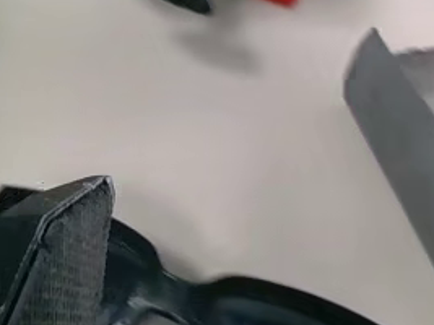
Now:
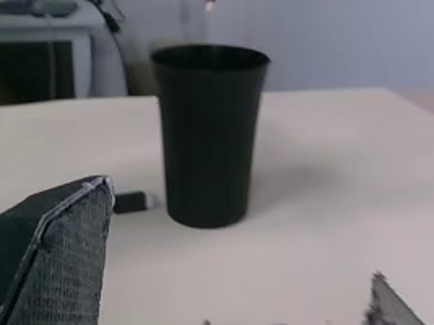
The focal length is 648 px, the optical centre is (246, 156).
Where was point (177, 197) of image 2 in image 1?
out of view
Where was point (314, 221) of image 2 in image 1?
out of view
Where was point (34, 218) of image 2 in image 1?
on the gripper
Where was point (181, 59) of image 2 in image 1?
out of view
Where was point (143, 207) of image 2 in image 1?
out of view
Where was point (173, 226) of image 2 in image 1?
out of view
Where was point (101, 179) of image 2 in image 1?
on the gripper
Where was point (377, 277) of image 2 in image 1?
out of view
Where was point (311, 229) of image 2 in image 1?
out of view
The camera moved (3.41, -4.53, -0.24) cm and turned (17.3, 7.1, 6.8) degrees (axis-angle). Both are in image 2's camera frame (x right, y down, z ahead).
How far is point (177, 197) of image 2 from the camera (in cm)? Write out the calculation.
Match in image 1: out of view, so can't triangulate
Depth ≈ 43.3 cm
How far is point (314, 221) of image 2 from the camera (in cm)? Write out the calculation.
Match in image 1: out of view, so can't triangulate
Depth ≈ 45.3 cm
